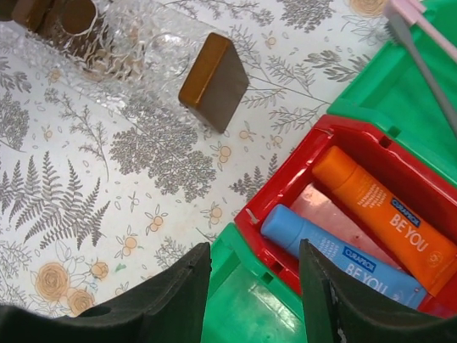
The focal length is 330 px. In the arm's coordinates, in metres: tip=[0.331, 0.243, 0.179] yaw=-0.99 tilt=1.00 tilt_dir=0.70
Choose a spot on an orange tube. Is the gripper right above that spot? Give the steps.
Orange tube: pixel (429, 255)
Going straight down, the gripper lands at: (279, 249)
Error right in the picture ≈ 0.115 m
Error up in the picture ≈ -0.005 m
Picture right, in the arm's axes = (cos(yaw), sin(yaw)) = (cos(-0.99), sin(-0.99)) = (0.549, -0.836)
Picture up, in the arm's axes = (-sin(yaw), cos(yaw)) = (0.836, 0.549)
Move = error right × picture right + error up × picture up = 0.115 × (0.549, -0.836) + (-0.005) × (0.836, 0.549) = (0.059, -0.099) m
New position = tip + move = (0.331, 0.243) + (0.059, -0.099) = (0.390, 0.144) m
Distance to move = √(0.059² + (-0.099)²) = 0.115 m
Lined up (within 0.02 m)? 0.115 ≥ 0.02, so no
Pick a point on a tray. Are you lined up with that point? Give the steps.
Tray: pixel (389, 97)
Going straight down, the gripper lands at: (279, 249)
Error right in the picture ≈ 0.092 m
Error up in the picture ≈ 0.135 m
Picture right, in the arm's axes = (cos(yaw), sin(yaw)) = (cos(-0.99), sin(-0.99)) = (0.549, -0.836)
Picture up, in the arm's axes = (-sin(yaw), cos(yaw)) = (0.836, 0.549)
Move = error right × picture right + error up × picture up = 0.092 × (0.549, -0.836) + 0.135 × (0.836, 0.549) = (0.163, -0.003) m
New position = tip + move = (0.331, 0.243) + (0.163, -0.003) = (0.494, 0.240) m
Distance to move = √(0.163² + (-0.003)²) = 0.163 m
Lined up (within 0.02 m)? 0.163 ≥ 0.02, so no
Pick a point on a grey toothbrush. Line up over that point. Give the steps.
Grey toothbrush: pixel (397, 25)
Going straight down, the gripper lands at: (279, 249)
Error right in the picture ≈ 0.090 m
Error up in the picture ≈ 0.170 m
Picture right, in the arm's axes = (cos(yaw), sin(yaw)) = (cos(-0.99), sin(-0.99)) = (0.549, -0.836)
Picture up, in the arm's axes = (-sin(yaw), cos(yaw)) = (0.836, 0.549)
Move = error right × picture right + error up × picture up = 0.090 × (0.549, -0.836) + 0.170 × (0.836, 0.549) = (0.192, 0.018) m
New position = tip + move = (0.331, 0.243) + (0.192, 0.018) = (0.523, 0.261) m
Distance to move = √(0.192² + 0.018²) = 0.193 m
Lined up before moving (within 0.02 m)? 0.193 ≥ 0.02, so no
